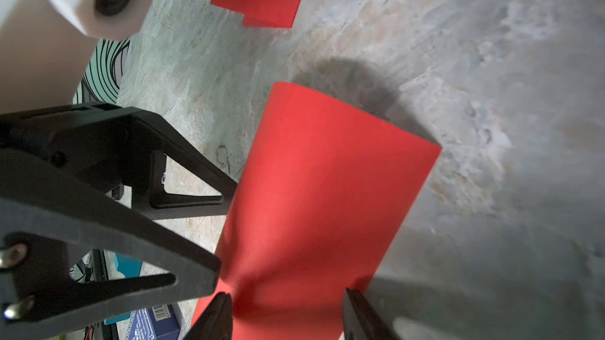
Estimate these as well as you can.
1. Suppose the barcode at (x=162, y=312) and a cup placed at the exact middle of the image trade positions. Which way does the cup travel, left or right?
left
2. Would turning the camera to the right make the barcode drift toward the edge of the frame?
yes
